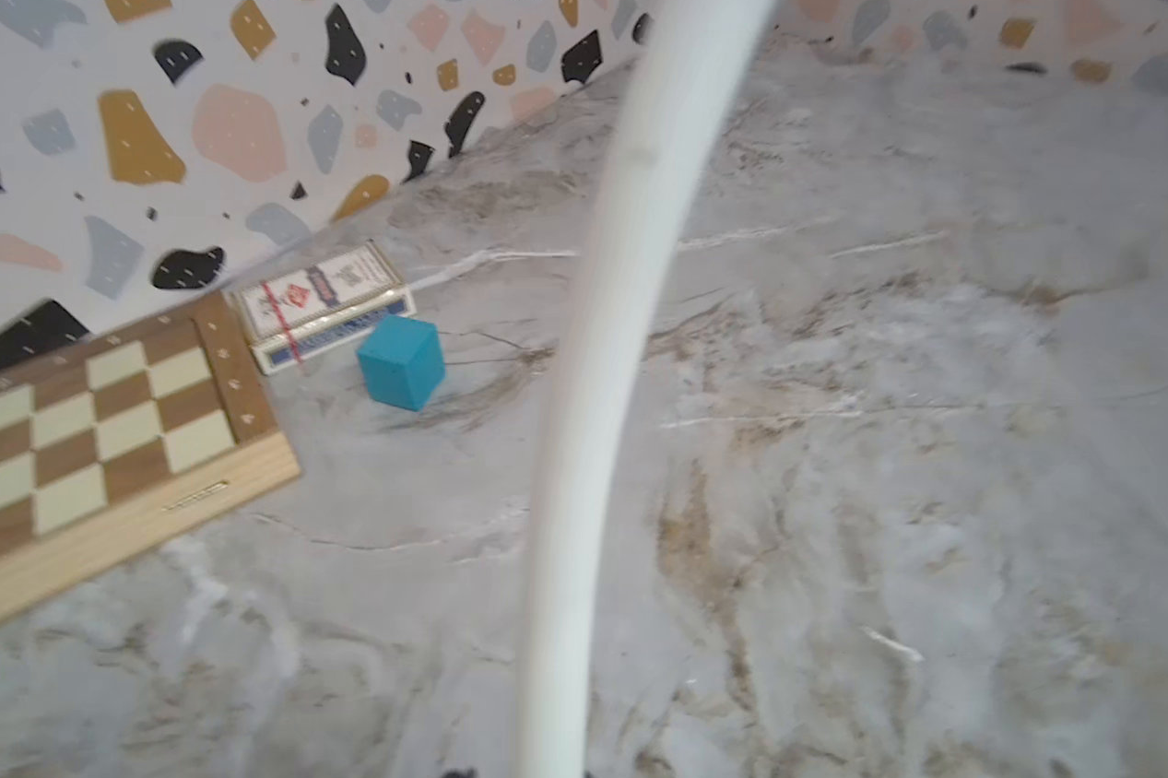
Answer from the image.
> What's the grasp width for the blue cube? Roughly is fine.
4 cm.
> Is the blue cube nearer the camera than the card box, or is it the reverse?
The blue cube.
